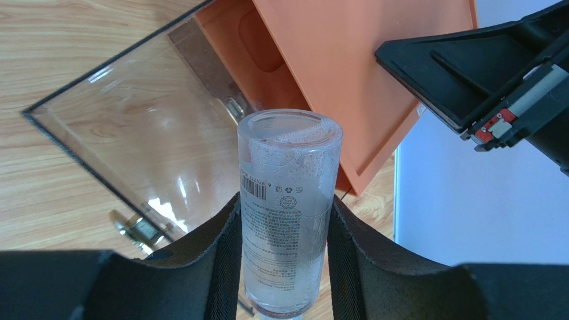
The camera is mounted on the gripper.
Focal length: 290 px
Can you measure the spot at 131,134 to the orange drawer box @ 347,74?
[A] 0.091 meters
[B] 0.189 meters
B
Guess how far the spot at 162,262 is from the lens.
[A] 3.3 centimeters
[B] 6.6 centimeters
B
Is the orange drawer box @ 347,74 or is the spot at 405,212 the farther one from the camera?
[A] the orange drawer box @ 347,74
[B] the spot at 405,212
B
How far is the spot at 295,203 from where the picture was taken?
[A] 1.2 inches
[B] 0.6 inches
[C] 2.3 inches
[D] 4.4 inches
D
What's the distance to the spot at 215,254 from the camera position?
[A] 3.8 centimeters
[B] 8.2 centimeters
B
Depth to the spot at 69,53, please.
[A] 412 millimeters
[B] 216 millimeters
B
